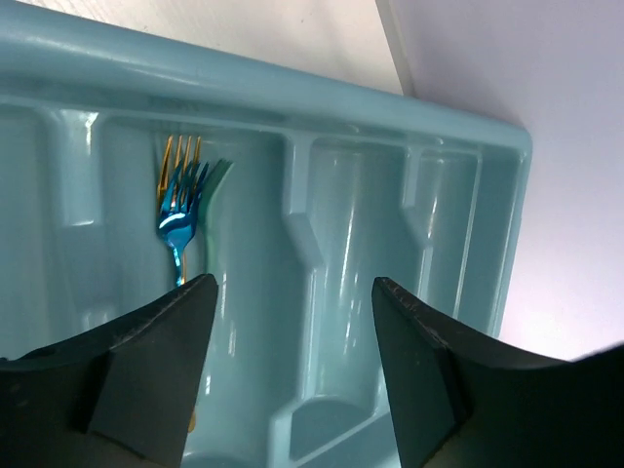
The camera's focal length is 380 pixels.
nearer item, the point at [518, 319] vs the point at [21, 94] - The point at [21, 94].
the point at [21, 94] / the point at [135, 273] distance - 11.1 cm.
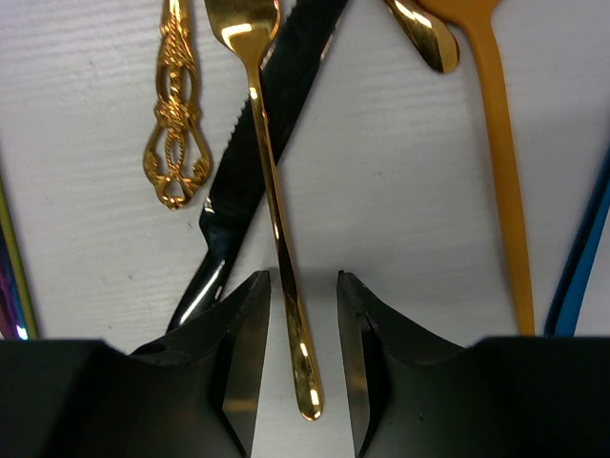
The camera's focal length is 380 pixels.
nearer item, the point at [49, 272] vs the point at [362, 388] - The point at [362, 388].
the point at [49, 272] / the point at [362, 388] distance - 14.1 cm.
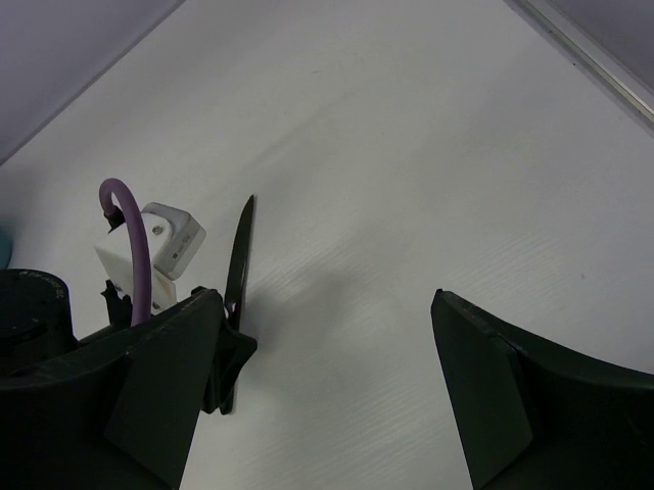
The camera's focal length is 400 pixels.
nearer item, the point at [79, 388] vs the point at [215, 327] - The point at [79, 388].
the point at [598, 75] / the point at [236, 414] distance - 42.7 cm.
